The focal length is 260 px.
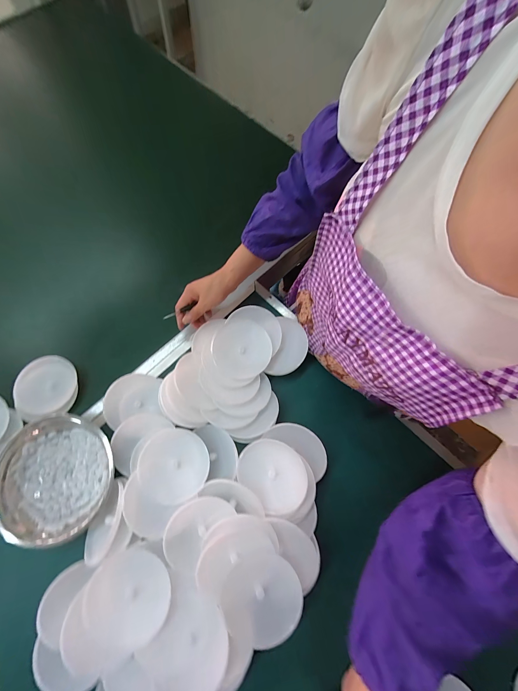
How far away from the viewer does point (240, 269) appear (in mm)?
447

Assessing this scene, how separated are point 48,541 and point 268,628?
0.34m

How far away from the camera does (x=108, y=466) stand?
1.398 ft

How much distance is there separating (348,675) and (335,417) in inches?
13.46

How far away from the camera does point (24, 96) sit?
902mm

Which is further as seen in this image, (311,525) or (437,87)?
(311,525)

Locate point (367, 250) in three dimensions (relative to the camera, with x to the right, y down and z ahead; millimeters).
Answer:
(104, -91, 265)

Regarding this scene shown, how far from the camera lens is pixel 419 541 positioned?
283 mm

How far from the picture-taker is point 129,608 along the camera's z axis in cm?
35.1

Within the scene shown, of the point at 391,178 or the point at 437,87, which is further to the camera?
the point at 391,178

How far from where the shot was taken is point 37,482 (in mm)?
422

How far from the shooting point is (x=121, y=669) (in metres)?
0.33

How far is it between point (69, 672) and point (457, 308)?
642mm

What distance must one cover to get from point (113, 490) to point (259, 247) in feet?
1.54

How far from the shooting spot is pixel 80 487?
434 millimetres

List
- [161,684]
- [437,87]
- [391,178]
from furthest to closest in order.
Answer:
[161,684] > [391,178] > [437,87]

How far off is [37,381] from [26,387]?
0.83 inches

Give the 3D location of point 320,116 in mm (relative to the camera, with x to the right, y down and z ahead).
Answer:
(70, -269, 320)

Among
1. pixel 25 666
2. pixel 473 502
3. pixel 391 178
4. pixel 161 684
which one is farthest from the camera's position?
pixel 25 666

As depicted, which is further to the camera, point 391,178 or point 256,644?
point 256,644

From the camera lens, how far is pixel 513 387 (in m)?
0.20

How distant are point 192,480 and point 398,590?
0.985ft

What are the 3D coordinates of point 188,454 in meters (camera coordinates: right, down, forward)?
(-0.125, 0.191, 0.443)
